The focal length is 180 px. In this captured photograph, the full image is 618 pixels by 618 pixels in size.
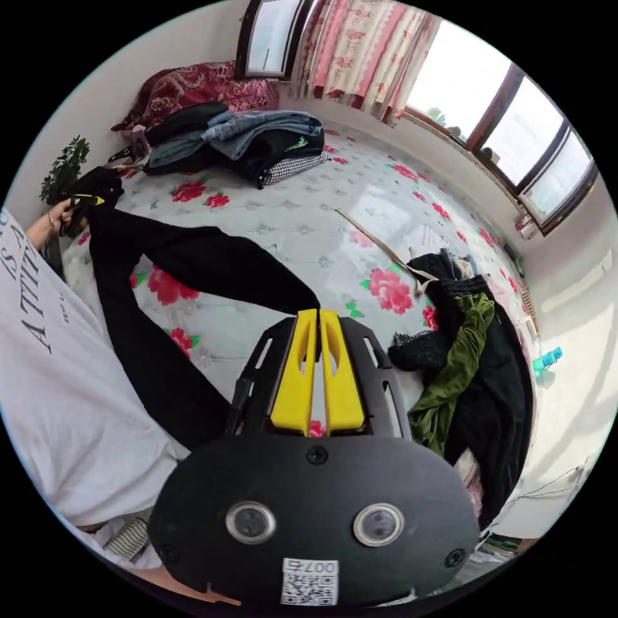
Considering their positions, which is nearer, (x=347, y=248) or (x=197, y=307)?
(x=197, y=307)

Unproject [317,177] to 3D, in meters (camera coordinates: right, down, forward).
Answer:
(0.032, -0.625, 0.683)

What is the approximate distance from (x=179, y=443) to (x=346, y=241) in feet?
2.334

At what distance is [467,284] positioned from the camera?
0.491 metres

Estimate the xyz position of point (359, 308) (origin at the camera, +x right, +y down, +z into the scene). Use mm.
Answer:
(132, -21, 469)

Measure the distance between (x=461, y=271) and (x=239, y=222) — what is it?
86.4 centimetres

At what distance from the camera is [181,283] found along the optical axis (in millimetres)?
396

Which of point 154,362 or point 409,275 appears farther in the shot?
point 409,275

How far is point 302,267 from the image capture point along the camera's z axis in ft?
1.577

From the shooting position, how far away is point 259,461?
42 millimetres

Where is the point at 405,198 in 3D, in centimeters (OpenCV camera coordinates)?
(52.0, -63.9, 78.5)

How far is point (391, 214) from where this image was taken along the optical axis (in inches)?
26.73

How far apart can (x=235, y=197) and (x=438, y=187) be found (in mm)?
1586

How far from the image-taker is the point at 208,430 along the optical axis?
0.294 m

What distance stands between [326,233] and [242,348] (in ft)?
1.406

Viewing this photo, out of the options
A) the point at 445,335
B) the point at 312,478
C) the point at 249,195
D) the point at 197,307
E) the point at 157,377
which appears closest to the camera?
the point at 312,478

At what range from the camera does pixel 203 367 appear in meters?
0.344

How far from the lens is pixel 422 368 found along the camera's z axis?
387 mm

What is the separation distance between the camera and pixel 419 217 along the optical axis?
2.426 ft

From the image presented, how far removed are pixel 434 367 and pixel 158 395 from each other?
0.653 meters

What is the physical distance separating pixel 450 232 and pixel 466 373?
0.849 meters

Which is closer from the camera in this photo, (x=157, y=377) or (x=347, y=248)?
(x=157, y=377)

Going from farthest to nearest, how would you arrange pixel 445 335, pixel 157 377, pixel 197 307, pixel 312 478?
pixel 445 335 → pixel 197 307 → pixel 157 377 → pixel 312 478
